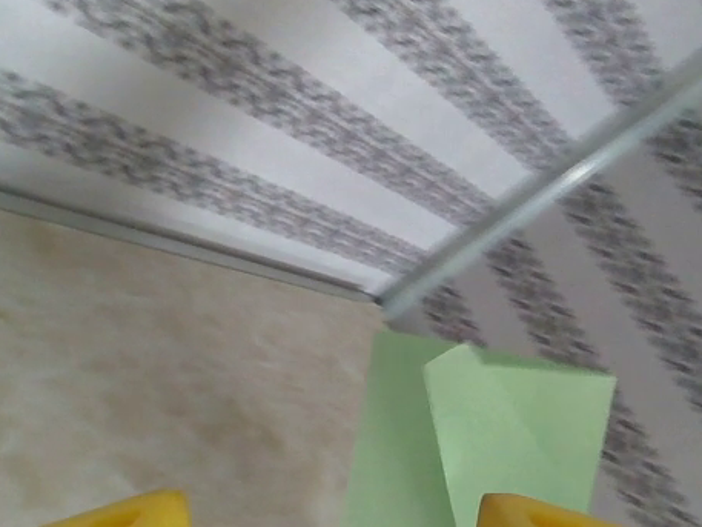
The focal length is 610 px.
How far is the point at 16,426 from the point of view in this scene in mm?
417

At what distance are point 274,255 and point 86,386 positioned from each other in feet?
1.230

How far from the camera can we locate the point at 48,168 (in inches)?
22.10

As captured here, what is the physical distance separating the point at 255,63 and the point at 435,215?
1.352ft

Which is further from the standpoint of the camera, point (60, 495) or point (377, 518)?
point (60, 495)

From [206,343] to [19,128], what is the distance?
0.865 feet

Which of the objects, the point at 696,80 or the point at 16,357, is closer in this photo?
the point at 16,357

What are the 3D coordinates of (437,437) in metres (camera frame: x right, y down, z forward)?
(0.031, 0.062, 0.215)

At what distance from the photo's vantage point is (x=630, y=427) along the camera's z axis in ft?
2.559

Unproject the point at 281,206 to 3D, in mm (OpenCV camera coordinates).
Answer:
(-85, -69, 746)

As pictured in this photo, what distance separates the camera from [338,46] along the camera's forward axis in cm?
58.6

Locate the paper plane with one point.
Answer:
(463, 466)

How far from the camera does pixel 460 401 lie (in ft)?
0.702

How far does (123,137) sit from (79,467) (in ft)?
0.994

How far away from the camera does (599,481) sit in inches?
30.96

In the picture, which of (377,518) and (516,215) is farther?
(516,215)

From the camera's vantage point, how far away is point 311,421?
2.200 feet

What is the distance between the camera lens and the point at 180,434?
0.523 metres
